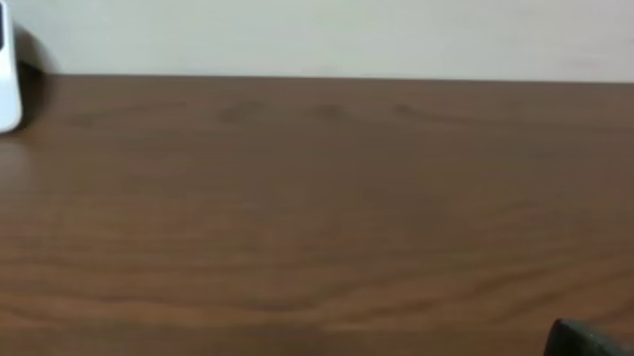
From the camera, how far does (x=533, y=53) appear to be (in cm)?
62.8

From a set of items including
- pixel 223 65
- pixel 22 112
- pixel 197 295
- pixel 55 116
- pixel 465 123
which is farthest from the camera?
pixel 223 65

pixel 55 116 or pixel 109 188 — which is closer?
pixel 109 188

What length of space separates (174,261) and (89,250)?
0.182ft

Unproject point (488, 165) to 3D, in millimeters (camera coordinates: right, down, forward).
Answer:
(134, -10, 488)

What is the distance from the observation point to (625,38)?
24.78 inches

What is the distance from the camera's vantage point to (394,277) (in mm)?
363

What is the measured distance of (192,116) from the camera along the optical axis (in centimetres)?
52.0

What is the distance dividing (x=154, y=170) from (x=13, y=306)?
0.157m

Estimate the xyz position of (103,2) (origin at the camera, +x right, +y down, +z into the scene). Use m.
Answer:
(-0.207, -0.171, 0.544)

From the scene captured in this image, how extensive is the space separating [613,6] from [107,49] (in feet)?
1.647

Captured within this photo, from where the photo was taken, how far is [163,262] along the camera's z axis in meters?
0.353

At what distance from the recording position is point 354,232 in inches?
15.66

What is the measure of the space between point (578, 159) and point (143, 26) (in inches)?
16.10

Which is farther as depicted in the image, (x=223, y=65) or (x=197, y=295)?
(x=223, y=65)

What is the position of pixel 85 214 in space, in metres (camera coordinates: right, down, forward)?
(-0.159, 0.025, 0.387)

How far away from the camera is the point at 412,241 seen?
396 mm

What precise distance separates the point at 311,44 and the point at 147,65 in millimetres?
169

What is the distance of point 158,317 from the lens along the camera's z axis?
315 millimetres

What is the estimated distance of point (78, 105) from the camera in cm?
52.1

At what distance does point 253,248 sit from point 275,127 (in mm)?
168

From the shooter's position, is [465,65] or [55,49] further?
[465,65]

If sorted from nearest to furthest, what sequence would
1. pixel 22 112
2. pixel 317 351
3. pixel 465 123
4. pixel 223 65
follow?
pixel 317 351 < pixel 22 112 < pixel 465 123 < pixel 223 65
